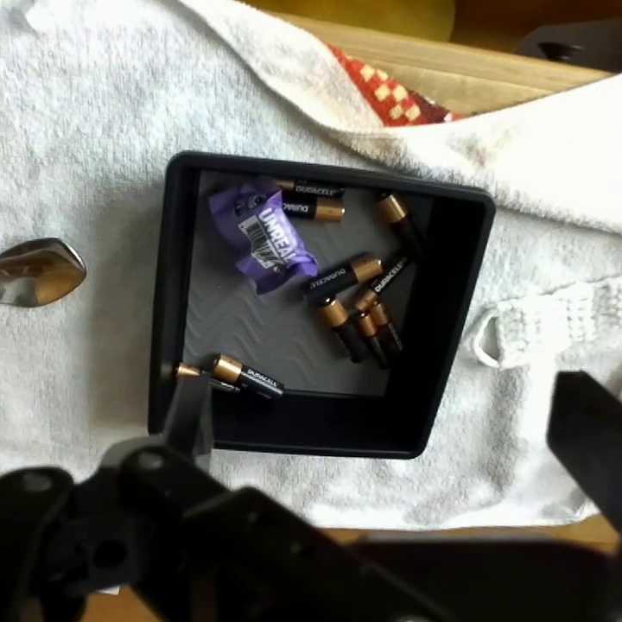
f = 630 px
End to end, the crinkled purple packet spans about 59 mm.
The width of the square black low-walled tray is 171 mm.
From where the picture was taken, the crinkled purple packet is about 340 mm away.
